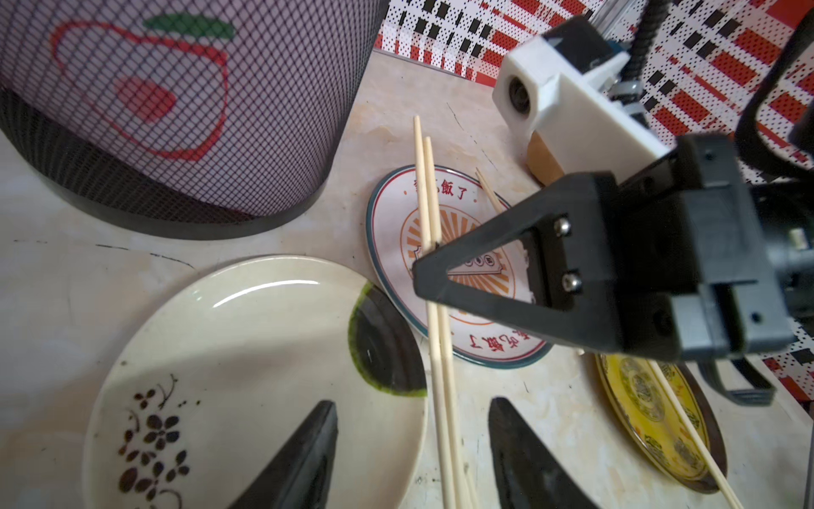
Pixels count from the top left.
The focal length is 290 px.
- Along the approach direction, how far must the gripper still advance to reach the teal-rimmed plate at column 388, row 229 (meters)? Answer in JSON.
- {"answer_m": 0.165}
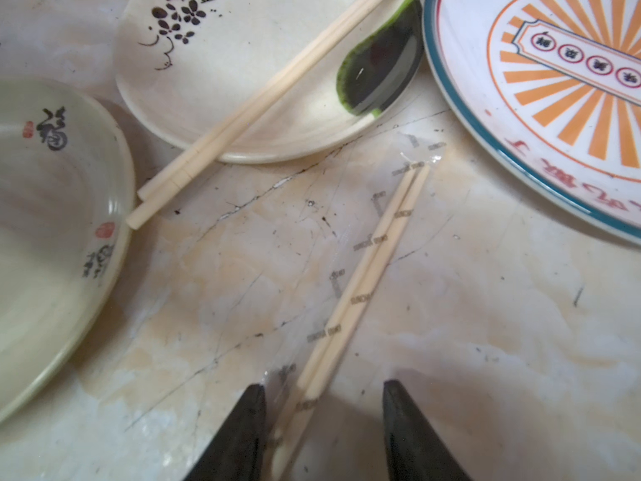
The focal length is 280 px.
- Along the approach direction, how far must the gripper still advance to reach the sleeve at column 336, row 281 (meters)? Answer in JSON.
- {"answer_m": 0.036}
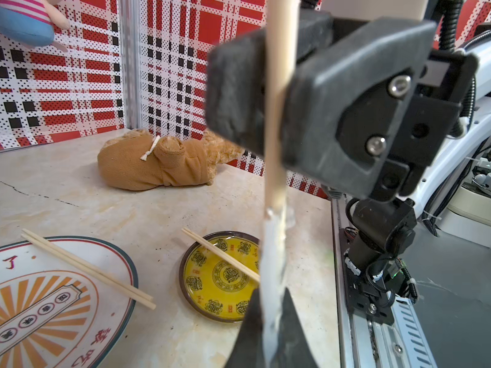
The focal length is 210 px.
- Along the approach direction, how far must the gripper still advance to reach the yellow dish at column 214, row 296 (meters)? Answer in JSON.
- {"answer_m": 0.123}
